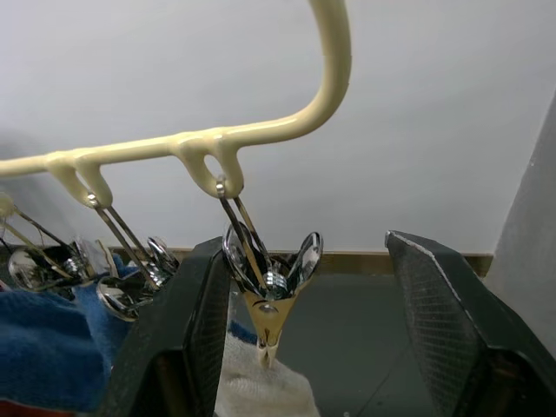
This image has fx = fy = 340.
Quick one: depth of the point at <390, 251>? Tell me briefly.
=> It's about 10.5cm away.
How far from the point at <538, 167> is the point at <171, 300>? Tell me briefly.
=> Straight line: 88.3cm.
I'd like to know the distance between the point at <163, 294> and the point at <488, 299>. Tell me briefly.
=> 6.7cm
If I'm looking through this camera, how far away is the point at <89, 164>? Tell me briefly.
=> Maybe 11.5cm.
What distance is the point at <171, 300> from the camera at? Tell me briefly.
=> Roughly 7.0cm from the viewpoint.
